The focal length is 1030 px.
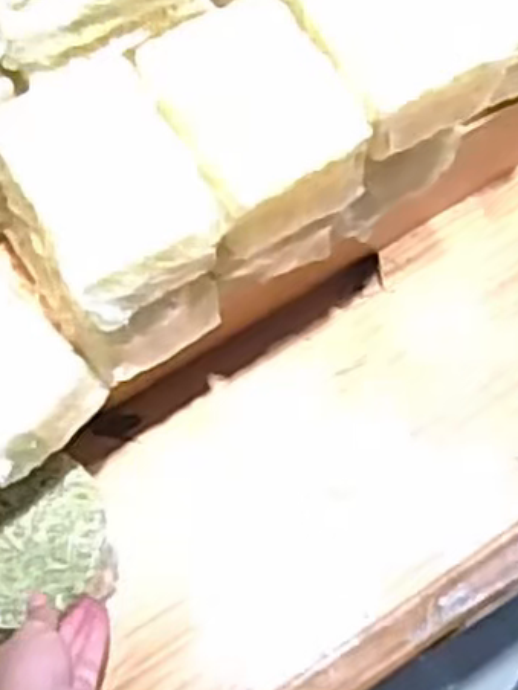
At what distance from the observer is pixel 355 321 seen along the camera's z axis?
0.799 m

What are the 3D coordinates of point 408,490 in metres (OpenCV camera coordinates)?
(0.107, 0.103, 0.757)

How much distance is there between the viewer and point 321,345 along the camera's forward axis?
2.607 ft

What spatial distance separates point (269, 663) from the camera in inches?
28.42

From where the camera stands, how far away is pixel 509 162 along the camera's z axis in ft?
2.780

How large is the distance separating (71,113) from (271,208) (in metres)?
0.118

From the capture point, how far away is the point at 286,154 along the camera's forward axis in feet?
1.750

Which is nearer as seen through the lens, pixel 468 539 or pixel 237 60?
pixel 237 60

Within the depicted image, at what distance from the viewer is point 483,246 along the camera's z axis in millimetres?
825

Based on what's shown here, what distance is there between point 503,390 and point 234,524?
0.222 m

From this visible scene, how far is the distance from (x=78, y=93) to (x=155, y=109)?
4.2 centimetres

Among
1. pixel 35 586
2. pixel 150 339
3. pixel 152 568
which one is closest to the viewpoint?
pixel 150 339

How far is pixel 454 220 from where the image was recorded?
834 mm

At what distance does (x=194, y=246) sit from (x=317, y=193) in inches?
2.99

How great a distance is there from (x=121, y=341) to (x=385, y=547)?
0.278m

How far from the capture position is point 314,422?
777mm

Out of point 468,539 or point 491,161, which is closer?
point 468,539

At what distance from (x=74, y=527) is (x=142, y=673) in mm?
117

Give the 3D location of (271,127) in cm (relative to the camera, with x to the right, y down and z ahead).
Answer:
(0.6, -11.5, 53.7)

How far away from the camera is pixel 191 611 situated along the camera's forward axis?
2.408 ft

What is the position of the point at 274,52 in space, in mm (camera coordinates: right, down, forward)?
(8, -159, 552)

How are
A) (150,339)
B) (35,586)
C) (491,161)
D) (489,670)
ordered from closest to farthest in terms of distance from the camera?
(150,339) → (35,586) → (491,161) → (489,670)

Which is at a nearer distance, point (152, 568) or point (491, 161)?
point (152, 568)
